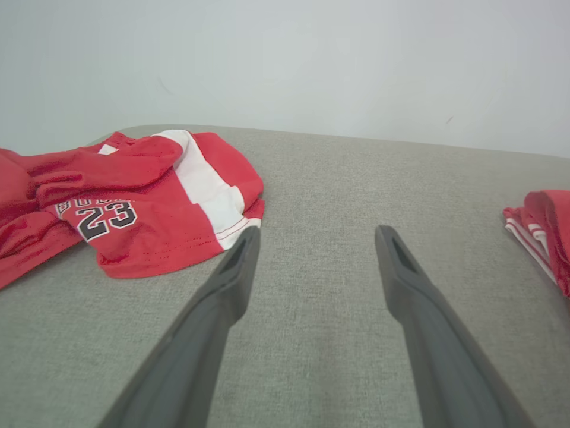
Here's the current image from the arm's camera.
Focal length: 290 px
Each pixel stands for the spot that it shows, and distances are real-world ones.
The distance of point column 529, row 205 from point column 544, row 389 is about 152 millimeters.
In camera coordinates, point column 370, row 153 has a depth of 381 millimeters.
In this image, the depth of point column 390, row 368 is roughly 163 millimeters.
